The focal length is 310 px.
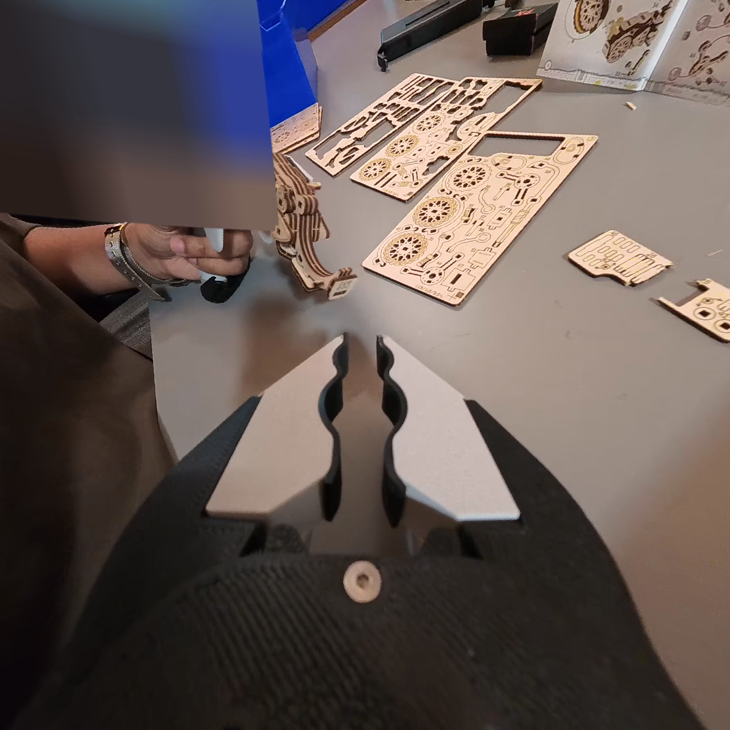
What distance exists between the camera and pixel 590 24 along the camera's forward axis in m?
0.230

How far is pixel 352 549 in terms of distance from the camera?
15.2cm

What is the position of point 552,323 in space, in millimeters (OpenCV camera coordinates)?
(101, -23, 169)

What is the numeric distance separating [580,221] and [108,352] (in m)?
0.378

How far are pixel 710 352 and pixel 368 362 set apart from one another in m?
0.162

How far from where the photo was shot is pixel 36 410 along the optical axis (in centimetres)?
19.9

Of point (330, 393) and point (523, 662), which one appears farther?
point (330, 393)

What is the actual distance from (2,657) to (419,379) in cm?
22.3

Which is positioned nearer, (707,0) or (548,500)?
(548,500)

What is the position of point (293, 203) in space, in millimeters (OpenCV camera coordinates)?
(-39, -88, 170)

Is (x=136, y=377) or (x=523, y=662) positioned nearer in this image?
(x=523, y=662)

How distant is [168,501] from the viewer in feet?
0.215

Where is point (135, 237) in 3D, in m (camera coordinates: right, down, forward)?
(-0.198, -0.111, 0.270)

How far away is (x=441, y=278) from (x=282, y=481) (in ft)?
0.584

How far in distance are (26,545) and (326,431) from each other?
19.8 centimetres

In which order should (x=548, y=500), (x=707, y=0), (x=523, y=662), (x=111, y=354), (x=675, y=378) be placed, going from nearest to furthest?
(x=523, y=662) → (x=548, y=500) → (x=675, y=378) → (x=707, y=0) → (x=111, y=354)

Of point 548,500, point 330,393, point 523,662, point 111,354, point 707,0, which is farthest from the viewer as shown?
point 111,354

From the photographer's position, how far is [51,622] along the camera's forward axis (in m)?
0.159

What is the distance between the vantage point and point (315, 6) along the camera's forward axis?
2.129ft

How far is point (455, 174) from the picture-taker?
0.848ft

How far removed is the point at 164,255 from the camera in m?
0.272

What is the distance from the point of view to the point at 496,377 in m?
0.166

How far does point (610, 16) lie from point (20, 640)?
0.509 m
